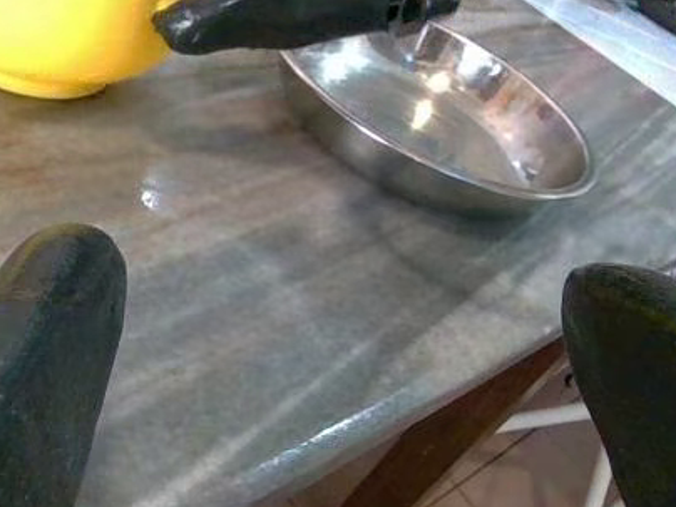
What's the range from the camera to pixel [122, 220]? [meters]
0.202m
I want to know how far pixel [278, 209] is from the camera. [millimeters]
238mm
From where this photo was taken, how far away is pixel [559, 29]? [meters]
0.595m
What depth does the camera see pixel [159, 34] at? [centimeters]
19.9cm
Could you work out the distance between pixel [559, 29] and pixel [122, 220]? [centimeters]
50.6cm
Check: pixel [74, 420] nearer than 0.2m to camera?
yes
